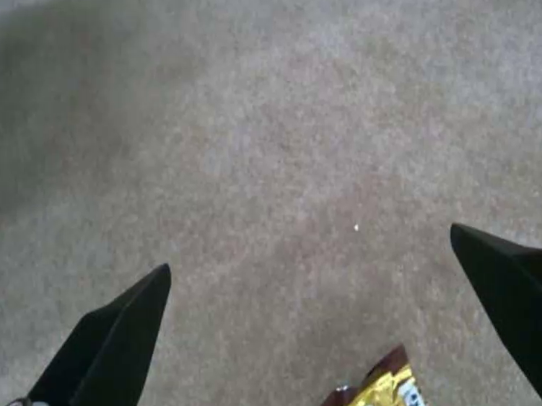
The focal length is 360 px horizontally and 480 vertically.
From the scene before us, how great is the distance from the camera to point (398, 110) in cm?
34.0

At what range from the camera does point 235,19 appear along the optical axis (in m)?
0.42

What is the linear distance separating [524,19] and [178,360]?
0.46 meters

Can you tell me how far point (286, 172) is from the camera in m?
0.31

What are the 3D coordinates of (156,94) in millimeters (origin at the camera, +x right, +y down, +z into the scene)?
(-115, -83, 365)

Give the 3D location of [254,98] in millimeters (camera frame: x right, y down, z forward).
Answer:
(-16, -79, 357)

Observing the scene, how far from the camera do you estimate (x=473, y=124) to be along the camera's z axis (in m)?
0.33

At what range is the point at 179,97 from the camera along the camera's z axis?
36.2 centimetres

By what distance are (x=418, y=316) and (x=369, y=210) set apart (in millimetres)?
74

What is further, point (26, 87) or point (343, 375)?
point (26, 87)

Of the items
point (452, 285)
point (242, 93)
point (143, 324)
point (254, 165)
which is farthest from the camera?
point (242, 93)

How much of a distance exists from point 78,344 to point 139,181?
0.23 metres

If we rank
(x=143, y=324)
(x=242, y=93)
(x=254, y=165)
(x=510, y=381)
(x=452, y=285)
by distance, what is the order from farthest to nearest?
(x=242, y=93) → (x=254, y=165) → (x=452, y=285) → (x=510, y=381) → (x=143, y=324)

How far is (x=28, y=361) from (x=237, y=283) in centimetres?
14.3

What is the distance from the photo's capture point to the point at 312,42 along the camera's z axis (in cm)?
39.6

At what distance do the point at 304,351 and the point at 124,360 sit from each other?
161 millimetres

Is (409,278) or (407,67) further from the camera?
(407,67)

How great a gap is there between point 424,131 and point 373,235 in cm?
10.6

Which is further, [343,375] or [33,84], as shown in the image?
[33,84]

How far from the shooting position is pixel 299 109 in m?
0.35

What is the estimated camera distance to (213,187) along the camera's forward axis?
307 millimetres

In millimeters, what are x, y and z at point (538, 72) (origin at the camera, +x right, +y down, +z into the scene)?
(283, -103, 356)

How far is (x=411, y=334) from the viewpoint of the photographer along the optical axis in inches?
9.53
